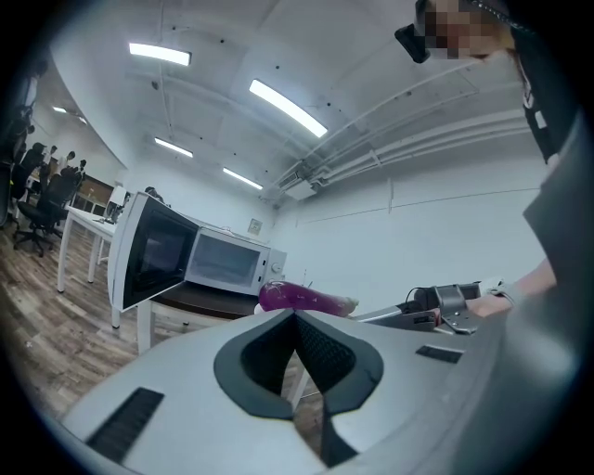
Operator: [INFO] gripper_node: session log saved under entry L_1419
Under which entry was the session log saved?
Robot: L_1419
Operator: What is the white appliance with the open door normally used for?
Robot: It is normally used for heating food.
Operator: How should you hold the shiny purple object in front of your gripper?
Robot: Gently, without squeezing too hard
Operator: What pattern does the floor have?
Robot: Wood-grain planks
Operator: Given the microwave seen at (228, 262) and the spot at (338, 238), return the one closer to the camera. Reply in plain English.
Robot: The nearer one is the microwave seen at (228, 262).
